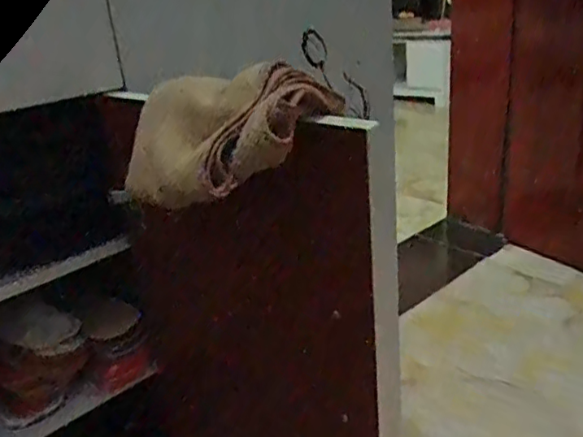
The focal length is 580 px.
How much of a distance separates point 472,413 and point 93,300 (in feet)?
2.934

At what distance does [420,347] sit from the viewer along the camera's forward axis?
1.507 m

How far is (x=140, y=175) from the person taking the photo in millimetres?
420

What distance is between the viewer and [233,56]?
1.589 feet

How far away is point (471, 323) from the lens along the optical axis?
1.621 metres

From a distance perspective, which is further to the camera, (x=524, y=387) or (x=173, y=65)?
(x=524, y=387)

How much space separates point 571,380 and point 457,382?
0.868ft

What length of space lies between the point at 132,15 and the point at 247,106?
0.666 feet

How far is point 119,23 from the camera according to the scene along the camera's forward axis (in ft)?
1.668

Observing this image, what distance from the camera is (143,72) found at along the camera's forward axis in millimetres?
522

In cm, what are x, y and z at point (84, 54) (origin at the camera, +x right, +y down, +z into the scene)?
(-18.6, -14.8, 52.5)

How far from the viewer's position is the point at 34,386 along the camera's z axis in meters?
0.615

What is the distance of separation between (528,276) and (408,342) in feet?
1.908

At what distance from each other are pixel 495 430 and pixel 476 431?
0.132ft

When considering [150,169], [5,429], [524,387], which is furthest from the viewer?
[524,387]

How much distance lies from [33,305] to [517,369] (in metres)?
1.181

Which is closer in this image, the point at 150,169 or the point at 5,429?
the point at 150,169

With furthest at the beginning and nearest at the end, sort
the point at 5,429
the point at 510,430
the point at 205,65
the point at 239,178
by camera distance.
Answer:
the point at 510,430, the point at 5,429, the point at 205,65, the point at 239,178

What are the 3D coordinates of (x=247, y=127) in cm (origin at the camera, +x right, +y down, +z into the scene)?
(-2.7, -5.6, 35.3)

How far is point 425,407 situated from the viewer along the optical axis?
120.4 centimetres

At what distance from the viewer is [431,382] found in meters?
1.332

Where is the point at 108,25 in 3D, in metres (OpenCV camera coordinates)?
(-0.160, -0.169, 0.510)

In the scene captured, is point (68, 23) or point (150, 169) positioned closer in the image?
point (150, 169)
